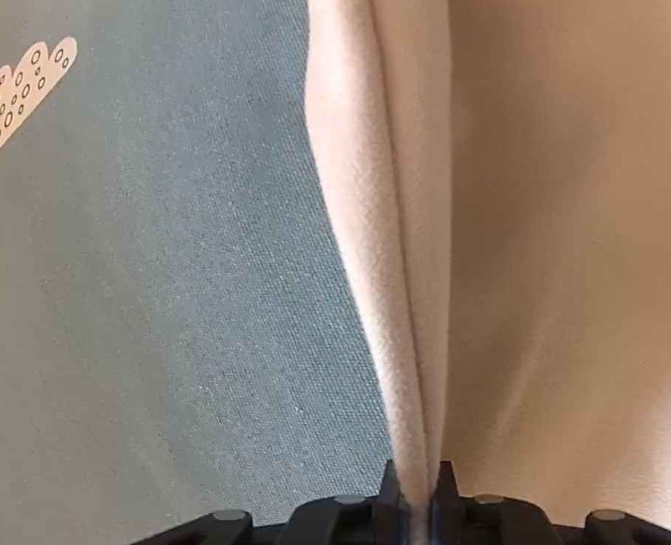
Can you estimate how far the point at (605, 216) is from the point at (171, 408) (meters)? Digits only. 0.176
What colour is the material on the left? Blue-grey
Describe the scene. A dark gripper at the bottom pinches a soft, pale pinkish-beige fold of fabric that runs up the middle of the view. To the left is a blue-grey woven surface with part of a pale, scalloped shape covered in small rings. To the right is a smooth tan-brown surface with soft shading.
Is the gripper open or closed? Closed, pinching fabric
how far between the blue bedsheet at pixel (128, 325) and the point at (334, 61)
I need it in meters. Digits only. 0.157
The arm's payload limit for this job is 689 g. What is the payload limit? 689 g
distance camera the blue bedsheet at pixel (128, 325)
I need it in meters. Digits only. 0.228
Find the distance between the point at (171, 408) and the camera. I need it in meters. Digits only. 0.216
